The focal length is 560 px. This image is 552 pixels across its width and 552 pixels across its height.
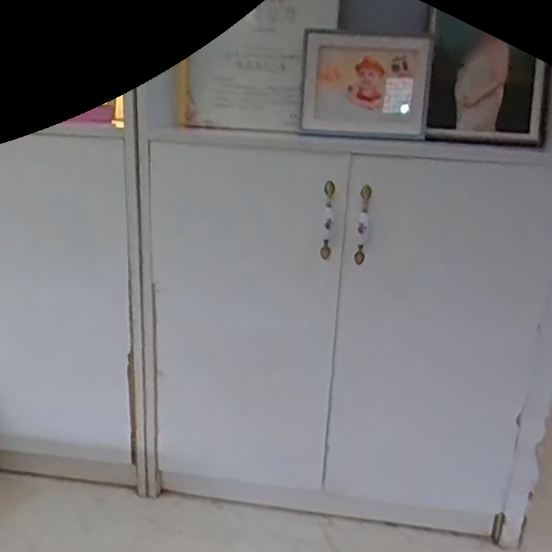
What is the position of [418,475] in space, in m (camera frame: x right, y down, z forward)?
(0.319, 0.445, 1.247)

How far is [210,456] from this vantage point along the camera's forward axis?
3.965ft

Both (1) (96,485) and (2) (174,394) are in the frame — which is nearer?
(2) (174,394)

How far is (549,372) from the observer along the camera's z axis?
0.967m

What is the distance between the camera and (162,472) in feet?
4.070

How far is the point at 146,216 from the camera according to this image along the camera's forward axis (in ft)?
3.477

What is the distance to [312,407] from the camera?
112.5cm

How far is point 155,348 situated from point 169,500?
0.363 metres

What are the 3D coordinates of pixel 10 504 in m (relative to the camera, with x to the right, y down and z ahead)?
(-0.585, 0.502, 1.232)

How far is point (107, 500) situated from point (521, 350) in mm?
919

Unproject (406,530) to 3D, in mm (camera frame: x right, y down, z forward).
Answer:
(281, 546, 1201)

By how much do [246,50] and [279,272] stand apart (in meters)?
0.496

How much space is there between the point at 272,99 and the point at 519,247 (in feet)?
1.984

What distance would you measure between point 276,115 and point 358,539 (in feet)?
2.983

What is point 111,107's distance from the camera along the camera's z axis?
3.759 ft

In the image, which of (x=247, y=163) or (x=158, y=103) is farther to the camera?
(x=158, y=103)

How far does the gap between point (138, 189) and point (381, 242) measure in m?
0.471

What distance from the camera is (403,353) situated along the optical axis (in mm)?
1182

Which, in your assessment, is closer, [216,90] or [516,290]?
[516,290]

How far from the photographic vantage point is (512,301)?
3.120 ft

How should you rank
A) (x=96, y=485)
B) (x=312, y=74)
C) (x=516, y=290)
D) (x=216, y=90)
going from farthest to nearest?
(x=96, y=485) > (x=216, y=90) > (x=312, y=74) > (x=516, y=290)

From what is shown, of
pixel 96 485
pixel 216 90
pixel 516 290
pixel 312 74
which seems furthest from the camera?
pixel 96 485

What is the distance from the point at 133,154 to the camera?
1.022m
